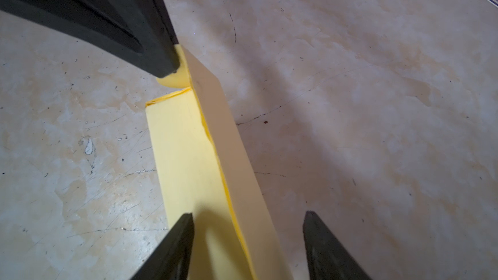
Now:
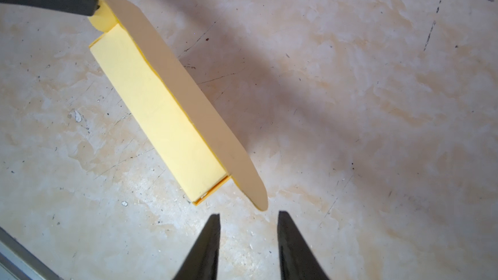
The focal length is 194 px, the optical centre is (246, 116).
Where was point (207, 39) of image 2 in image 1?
[265, 122]
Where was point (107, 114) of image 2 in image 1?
[122, 159]
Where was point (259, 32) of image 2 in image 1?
[327, 140]
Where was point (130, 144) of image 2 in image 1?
[131, 210]
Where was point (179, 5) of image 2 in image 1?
[247, 72]
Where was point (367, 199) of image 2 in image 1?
out of view
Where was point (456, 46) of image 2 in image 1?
out of view
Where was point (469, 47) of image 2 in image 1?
out of view
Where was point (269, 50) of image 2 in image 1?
[334, 165]
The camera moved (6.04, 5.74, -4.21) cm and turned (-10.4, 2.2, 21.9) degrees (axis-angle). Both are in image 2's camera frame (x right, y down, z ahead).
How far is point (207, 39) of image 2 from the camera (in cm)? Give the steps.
Same point in image 1: (265, 122)
Lens distortion: small
Without the rotation = (265, 122) rotated by (10.4, -2.2, -21.9) degrees = (252, 81)
Shift in x = 252 - 207 = 45 px
Pixels from centre = 252 - 246 = 6 px
Depth = (focal length × move right - pixels from centre × move ahead) / shift = (194 × 6.04 - 6 × (-4.21)) / 45 = (1171.76 - (-25.26)) / 45 = 1197.02 / 45 = 26.6 cm
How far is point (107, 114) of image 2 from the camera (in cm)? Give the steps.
Same point in image 1: (122, 159)
Lens distortion: small
Without the rotation = (122, 159) rotated by (10.4, -2.2, -21.9) degrees = (135, 168)
Shift in y = 168 - 114 = 54 px
Pixels from centre = 168 - 116 = 52 px
Depth = (focal length × move down - pixels from centre × move ahead) / shift = (194 × 5.74 - 52 × (-4.21)) / 54 = (1113.56 - (-218.92)) / 54 = 1332.48 / 54 = 24.7 cm
